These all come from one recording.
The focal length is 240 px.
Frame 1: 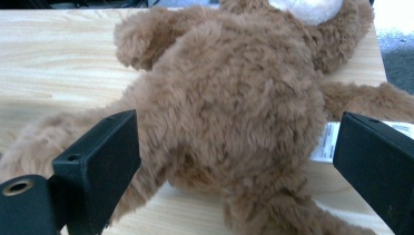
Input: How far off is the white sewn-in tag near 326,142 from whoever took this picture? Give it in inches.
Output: It's about 6.9 inches away.
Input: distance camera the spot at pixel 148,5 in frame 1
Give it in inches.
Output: About 61.9 inches.
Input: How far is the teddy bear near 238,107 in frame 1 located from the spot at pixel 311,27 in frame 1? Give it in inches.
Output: Just about 4.6 inches.
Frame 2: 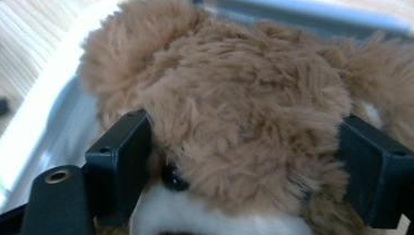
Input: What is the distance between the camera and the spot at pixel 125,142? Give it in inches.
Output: Estimated at 2.9 inches.
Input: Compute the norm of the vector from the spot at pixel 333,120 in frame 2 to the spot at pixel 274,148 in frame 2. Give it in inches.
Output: I'd say 1.0 inches.
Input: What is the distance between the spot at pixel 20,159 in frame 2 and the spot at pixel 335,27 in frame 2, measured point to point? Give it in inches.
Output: 13.2 inches or so.
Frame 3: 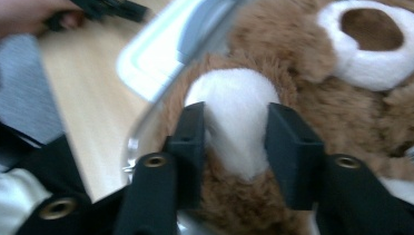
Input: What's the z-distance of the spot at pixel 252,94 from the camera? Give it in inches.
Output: 3.9 inches from the camera.
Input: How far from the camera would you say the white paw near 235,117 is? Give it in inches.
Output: Around 3.8 inches.
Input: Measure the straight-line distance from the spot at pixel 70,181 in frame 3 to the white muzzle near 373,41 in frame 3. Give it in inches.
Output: About 13.1 inches.
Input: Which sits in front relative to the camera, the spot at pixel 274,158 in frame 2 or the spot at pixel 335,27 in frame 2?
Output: Pretty sure it's the spot at pixel 274,158 in frame 2.
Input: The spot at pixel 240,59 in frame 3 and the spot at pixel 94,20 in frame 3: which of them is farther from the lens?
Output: Farther: the spot at pixel 94,20 in frame 3
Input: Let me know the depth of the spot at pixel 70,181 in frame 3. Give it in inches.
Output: It's about 11.8 inches away.
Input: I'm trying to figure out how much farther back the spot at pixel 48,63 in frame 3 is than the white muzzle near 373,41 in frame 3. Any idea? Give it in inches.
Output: Close to 8.0 inches.
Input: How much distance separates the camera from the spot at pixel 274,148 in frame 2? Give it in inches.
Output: The spot at pixel 274,148 in frame 2 sits about 3.2 inches away.
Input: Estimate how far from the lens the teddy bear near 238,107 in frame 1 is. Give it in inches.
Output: It's roughly 5.6 inches from the lens.
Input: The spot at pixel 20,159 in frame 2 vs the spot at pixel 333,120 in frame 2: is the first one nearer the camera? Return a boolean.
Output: False
